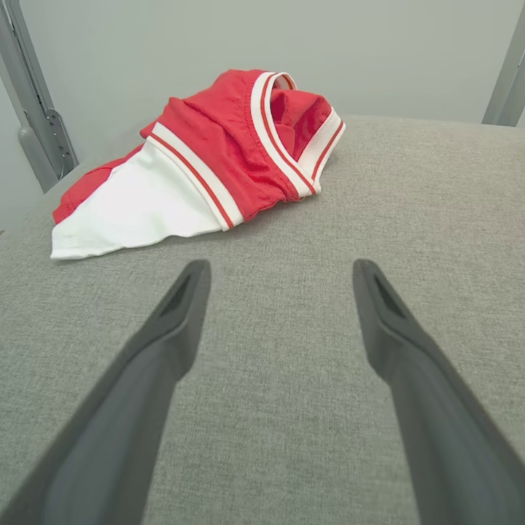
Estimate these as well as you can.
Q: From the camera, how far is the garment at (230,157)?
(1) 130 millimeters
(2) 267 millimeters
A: 2
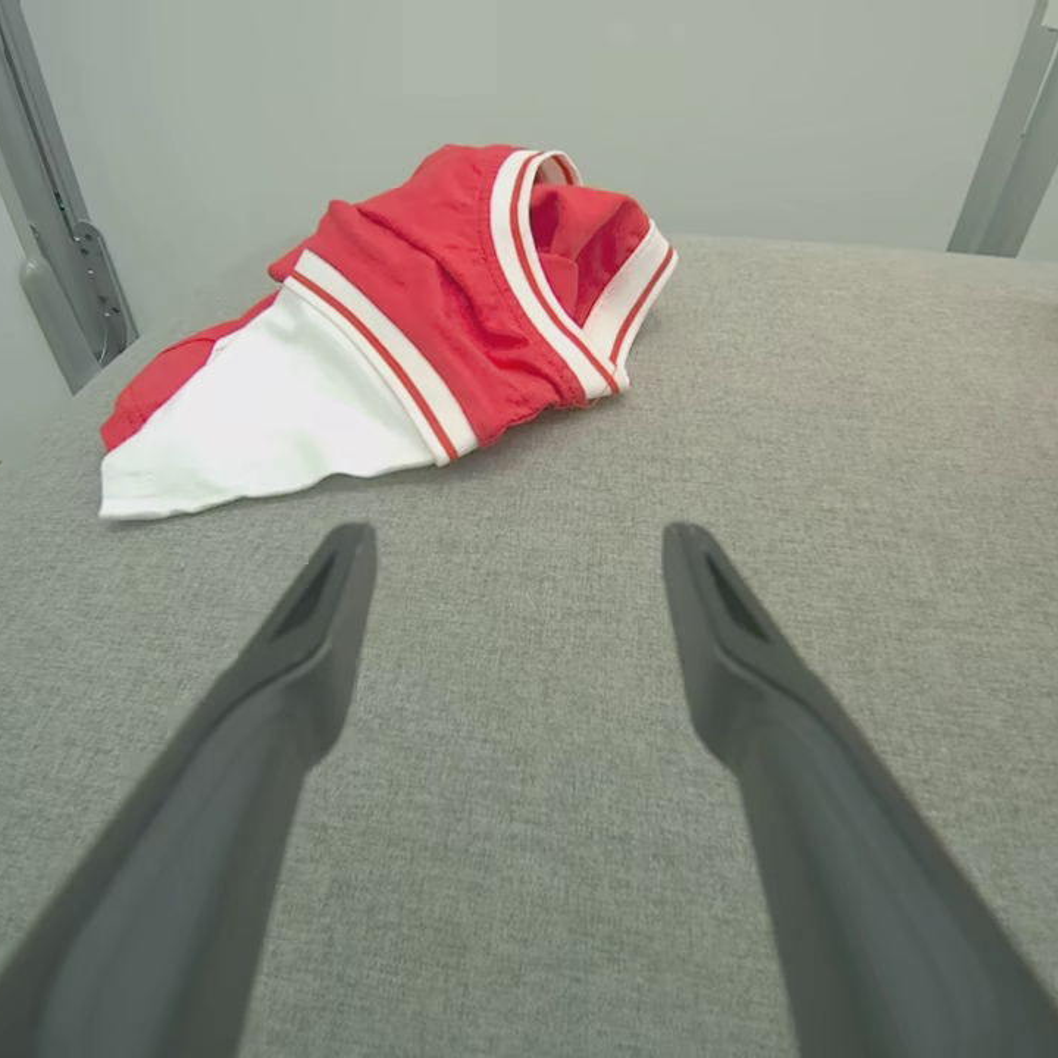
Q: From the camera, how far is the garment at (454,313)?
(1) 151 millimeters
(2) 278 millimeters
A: 2
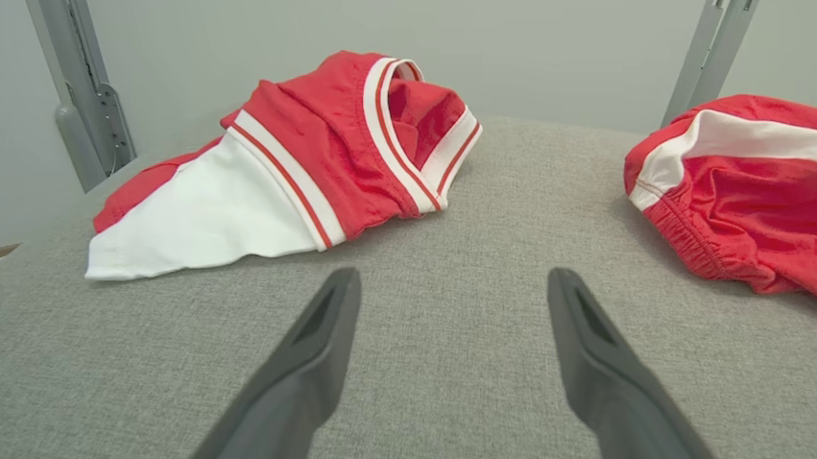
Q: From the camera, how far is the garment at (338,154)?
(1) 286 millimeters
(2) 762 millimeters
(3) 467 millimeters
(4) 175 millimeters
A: 1
